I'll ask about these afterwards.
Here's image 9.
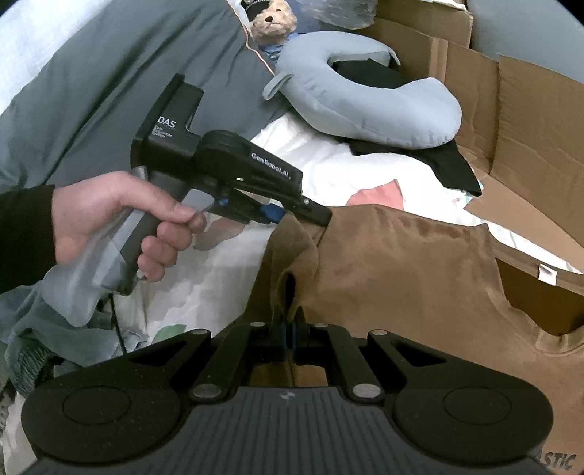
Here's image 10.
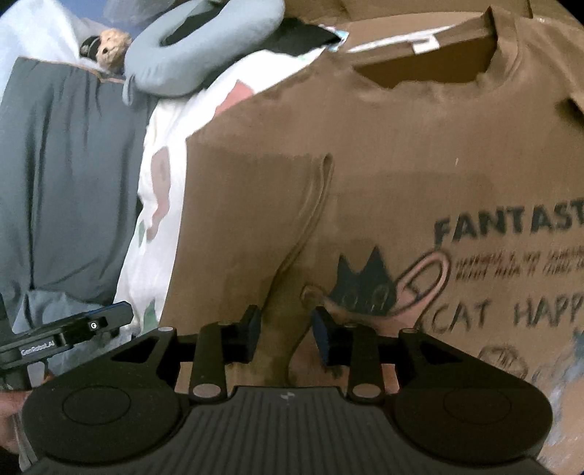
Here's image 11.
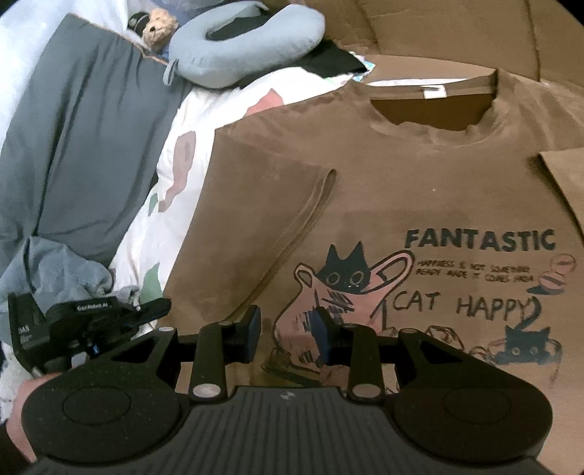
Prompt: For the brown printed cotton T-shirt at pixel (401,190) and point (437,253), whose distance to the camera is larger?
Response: the brown printed cotton T-shirt at pixel (401,190)

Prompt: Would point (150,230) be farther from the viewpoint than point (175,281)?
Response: yes

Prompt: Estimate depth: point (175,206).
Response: 37.3 centimeters

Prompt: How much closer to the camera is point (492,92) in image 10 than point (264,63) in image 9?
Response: 23.4 centimeters

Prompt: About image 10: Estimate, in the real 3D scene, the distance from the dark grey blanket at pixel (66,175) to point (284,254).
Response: 43.6 centimeters

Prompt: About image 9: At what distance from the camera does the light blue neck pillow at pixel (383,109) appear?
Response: 27.8 centimeters

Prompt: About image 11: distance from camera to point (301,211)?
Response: 24.4 centimeters

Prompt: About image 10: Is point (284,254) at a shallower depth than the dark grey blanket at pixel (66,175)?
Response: yes

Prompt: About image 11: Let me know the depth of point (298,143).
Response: 28.9 centimeters

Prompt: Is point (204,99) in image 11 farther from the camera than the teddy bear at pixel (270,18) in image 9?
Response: yes

